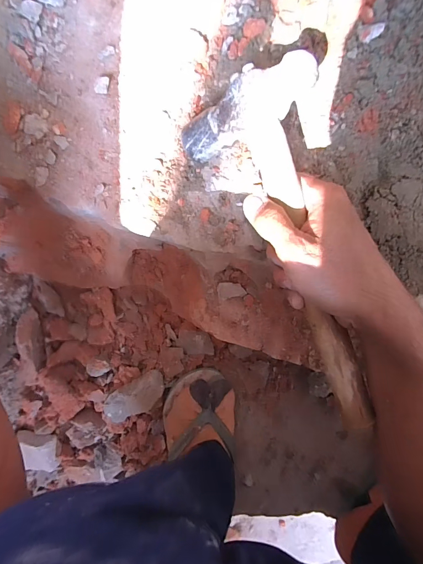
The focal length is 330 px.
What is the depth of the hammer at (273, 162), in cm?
27.5
